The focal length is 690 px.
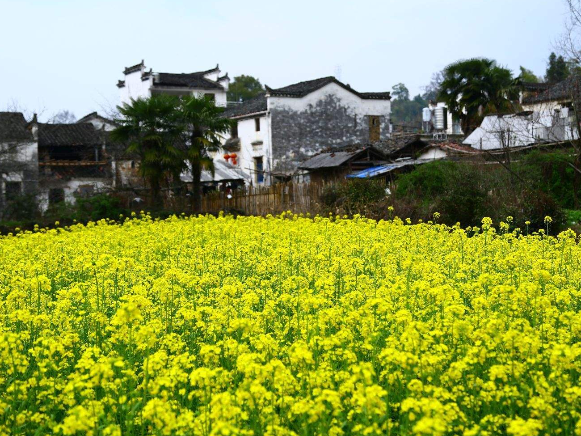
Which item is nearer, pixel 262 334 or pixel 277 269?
pixel 262 334

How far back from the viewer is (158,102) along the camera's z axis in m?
23.9

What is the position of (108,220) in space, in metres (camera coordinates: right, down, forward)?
(-4.53, 0.07, 17.26)

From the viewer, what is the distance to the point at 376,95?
127 ft

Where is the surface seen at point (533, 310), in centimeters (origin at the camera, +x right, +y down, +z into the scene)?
(183, 69, 521)

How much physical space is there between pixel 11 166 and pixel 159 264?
1938 centimetres

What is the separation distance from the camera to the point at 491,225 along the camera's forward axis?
1329 centimetres

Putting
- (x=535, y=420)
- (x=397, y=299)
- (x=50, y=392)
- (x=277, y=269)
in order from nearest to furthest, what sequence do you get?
(x=535, y=420)
(x=50, y=392)
(x=397, y=299)
(x=277, y=269)

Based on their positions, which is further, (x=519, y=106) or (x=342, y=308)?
(x=519, y=106)

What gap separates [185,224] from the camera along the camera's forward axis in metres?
14.0

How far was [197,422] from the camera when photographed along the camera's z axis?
3309 mm

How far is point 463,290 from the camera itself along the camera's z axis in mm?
6226

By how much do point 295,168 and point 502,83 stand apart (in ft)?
36.0

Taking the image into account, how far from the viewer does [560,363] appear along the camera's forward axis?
3.61 meters

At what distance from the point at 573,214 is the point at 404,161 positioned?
13.3 metres

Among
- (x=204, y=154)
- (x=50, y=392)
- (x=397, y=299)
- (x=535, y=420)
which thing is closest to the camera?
(x=535, y=420)

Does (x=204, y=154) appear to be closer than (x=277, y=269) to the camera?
No

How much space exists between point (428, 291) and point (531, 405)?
2.18m

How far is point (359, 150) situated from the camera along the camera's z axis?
1113 inches

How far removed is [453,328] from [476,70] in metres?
31.0

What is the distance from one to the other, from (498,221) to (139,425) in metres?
11.2

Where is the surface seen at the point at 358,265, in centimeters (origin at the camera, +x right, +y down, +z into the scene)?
(77, 53, 780)

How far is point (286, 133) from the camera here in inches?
1412
